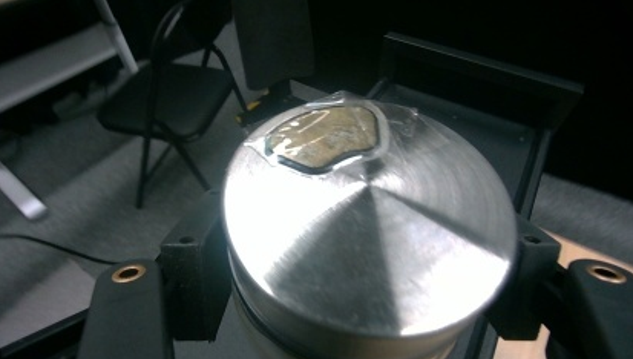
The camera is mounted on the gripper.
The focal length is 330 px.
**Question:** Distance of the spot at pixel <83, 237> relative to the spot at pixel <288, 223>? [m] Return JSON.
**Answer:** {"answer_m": 1.58}

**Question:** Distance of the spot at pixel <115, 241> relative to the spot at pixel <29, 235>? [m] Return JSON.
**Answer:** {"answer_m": 0.36}

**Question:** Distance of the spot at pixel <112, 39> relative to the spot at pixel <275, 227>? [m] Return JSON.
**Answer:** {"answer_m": 2.02}

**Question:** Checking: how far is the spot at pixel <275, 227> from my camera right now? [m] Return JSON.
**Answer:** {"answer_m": 0.07}

